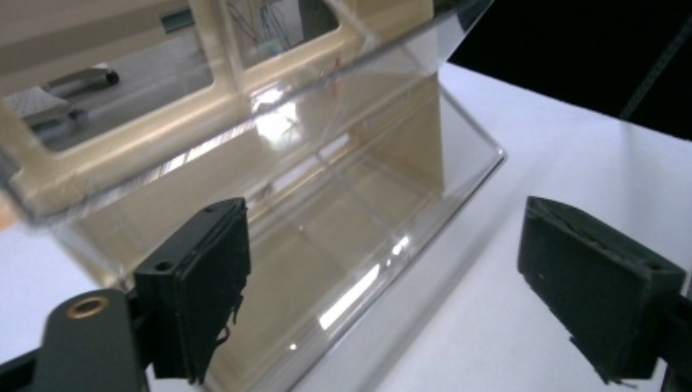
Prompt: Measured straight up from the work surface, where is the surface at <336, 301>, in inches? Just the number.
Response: 0.0

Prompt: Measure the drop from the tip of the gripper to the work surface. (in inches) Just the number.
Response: 7.0

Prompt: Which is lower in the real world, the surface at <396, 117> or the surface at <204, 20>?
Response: surface at <396, 117>

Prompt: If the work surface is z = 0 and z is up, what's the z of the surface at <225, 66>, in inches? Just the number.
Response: 6.0

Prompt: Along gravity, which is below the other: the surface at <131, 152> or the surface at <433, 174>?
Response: surface at <433, 174>

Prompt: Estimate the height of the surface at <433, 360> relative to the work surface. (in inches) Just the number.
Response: 0.0

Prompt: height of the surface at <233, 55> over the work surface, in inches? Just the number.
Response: 6.2

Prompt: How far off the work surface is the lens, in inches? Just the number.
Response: 10.5

